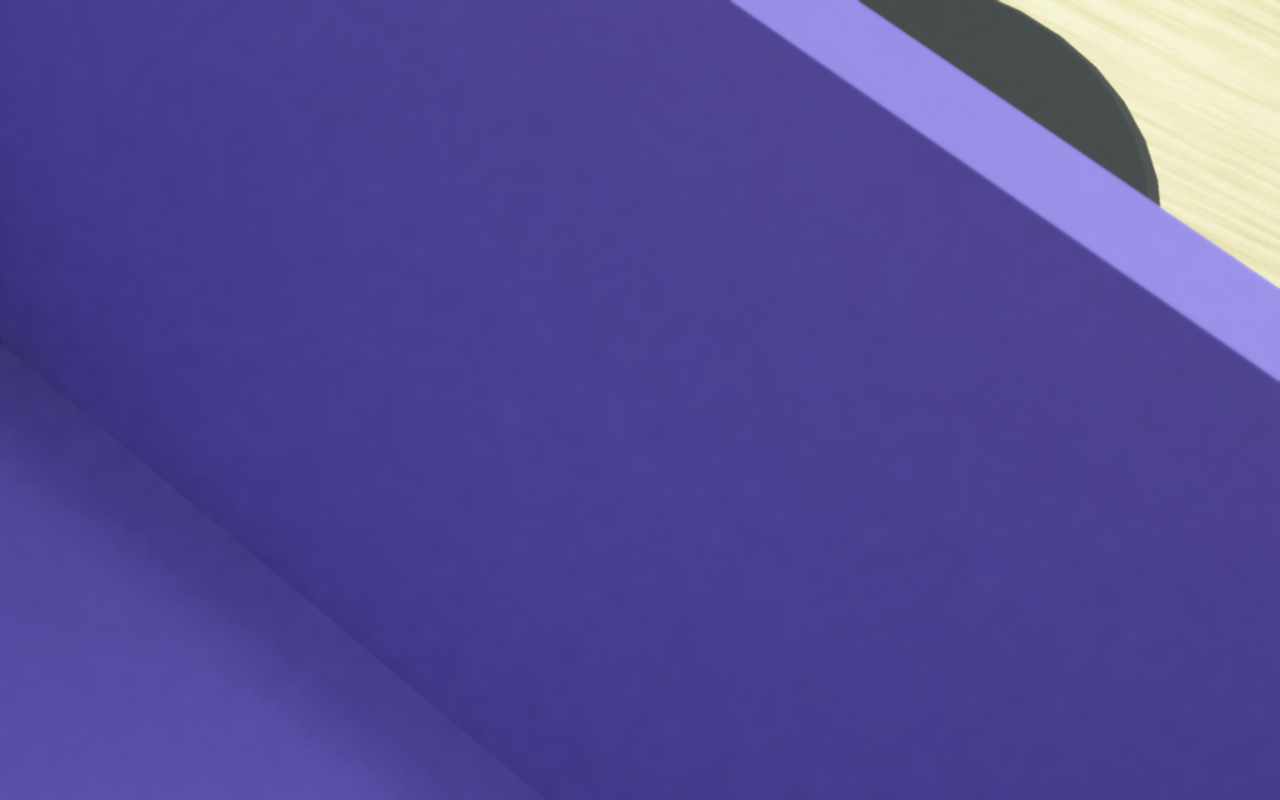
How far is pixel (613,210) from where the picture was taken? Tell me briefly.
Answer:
Roughly 37.8cm.
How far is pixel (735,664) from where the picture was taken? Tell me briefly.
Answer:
Roughly 43.7cm.
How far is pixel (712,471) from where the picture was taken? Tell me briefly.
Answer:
Roughly 40.4cm.
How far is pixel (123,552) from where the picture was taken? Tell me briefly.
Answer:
Roughly 54.9cm.
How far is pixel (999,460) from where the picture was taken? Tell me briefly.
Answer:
Roughly 35.2cm.
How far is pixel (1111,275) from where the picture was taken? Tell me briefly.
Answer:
Roughly 31.5cm.
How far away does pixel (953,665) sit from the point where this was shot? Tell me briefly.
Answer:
Around 39.1cm.
